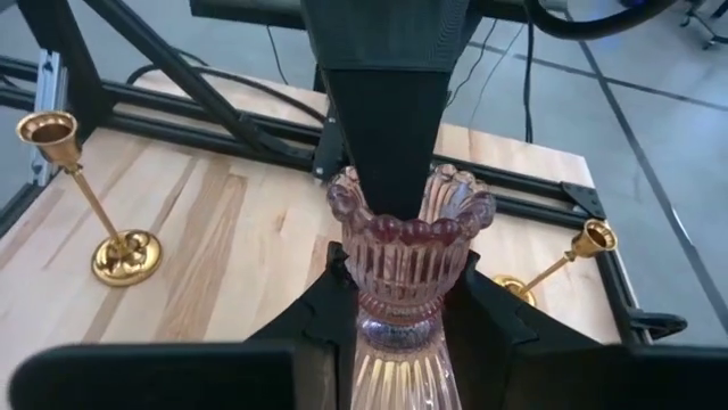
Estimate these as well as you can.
Input: is the point at column 544, row 41 nearer to camera compared to the point at column 288, row 138
Return JSON.
Output: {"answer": false}
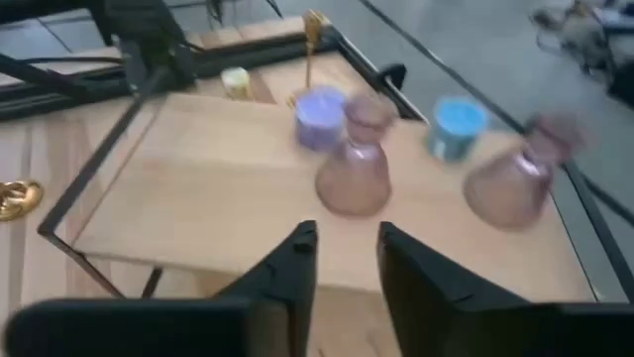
Input: is the point at column 511, row 50 nearer to camera compared to the point at column 74, row 271
Return JSON.
Output: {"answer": false}
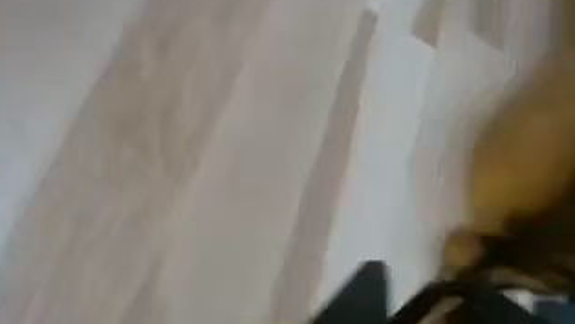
Input: is the point at column 273, row 66 nearer to camera compared to the point at column 61, row 302
Return JSON.
Output: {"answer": false}
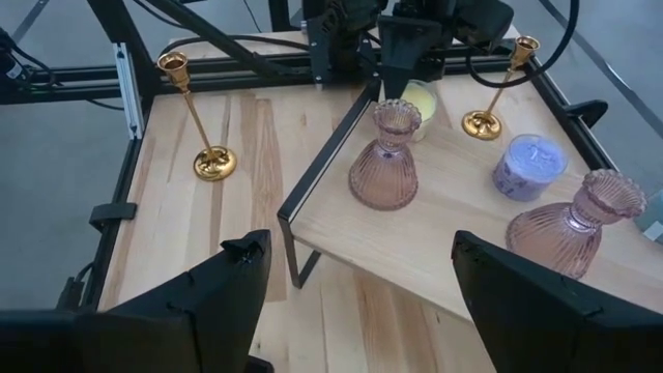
Input: is the point at column 4, row 103 nearer to camera compared to the point at column 19, row 189
Return JSON.
Output: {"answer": true}
